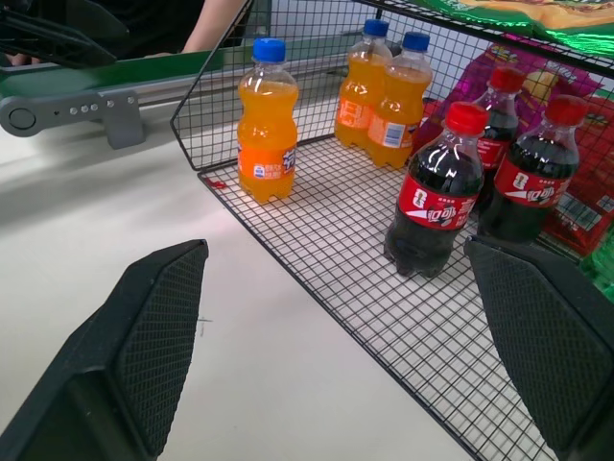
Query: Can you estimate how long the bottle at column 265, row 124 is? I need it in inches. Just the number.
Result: 6.1
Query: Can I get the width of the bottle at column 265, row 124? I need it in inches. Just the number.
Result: 2.1
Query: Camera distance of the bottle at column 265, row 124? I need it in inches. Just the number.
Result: 14.2
